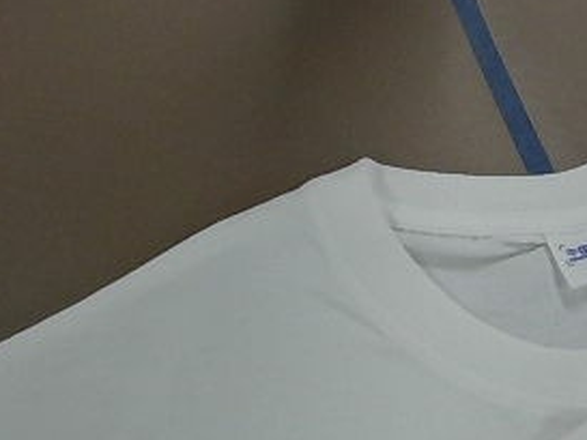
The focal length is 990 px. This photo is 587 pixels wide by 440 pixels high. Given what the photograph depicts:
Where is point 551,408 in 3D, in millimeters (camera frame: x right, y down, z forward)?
(86, 63, 333)

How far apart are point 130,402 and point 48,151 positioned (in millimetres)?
116

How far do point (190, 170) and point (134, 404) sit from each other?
9.9cm

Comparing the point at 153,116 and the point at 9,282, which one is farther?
the point at 153,116

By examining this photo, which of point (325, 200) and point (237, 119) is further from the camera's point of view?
point (237, 119)

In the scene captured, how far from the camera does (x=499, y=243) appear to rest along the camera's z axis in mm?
367

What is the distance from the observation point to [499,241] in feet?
1.206

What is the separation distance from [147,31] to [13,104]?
0.065m

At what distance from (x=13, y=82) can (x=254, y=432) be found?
188 millimetres

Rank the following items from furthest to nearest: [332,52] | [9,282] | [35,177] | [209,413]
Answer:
[332,52]
[35,177]
[9,282]
[209,413]

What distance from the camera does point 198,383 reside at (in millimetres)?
342

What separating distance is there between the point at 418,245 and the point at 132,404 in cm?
11.8

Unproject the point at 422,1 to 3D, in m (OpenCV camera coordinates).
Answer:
(0.056, -0.096, 0.433)

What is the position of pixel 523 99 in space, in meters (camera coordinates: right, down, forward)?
(0.093, -0.049, 0.404)

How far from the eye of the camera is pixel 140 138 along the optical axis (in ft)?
1.316

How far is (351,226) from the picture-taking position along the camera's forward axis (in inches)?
14.64

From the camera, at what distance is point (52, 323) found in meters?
0.357

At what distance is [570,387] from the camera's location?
13.26 inches

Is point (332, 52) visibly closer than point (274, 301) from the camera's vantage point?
No

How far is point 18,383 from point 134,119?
0.120 metres

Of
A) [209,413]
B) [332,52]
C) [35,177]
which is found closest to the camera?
[209,413]

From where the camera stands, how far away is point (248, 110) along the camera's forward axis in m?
0.406

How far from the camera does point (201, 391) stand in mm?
340
